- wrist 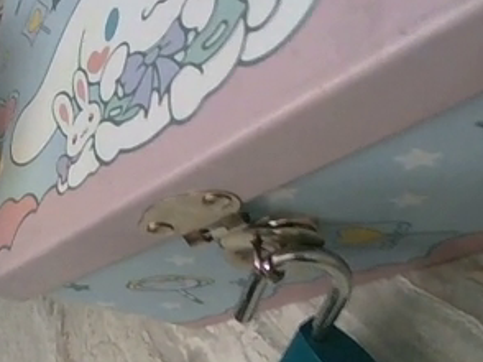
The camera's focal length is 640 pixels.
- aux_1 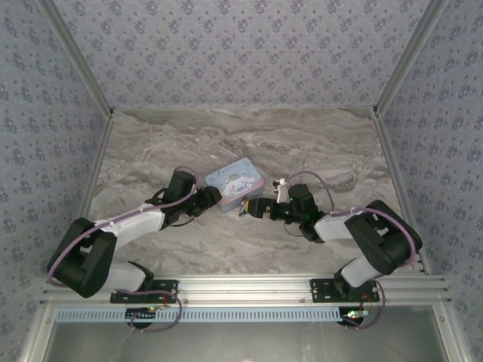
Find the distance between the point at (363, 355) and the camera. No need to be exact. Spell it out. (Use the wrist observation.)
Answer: Six inches
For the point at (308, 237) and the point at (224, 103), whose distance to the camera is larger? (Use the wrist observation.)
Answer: The point at (308, 237)
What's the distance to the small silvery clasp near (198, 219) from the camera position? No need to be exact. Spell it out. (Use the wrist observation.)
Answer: Four inches
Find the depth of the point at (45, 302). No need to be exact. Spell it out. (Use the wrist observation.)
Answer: Eleven inches
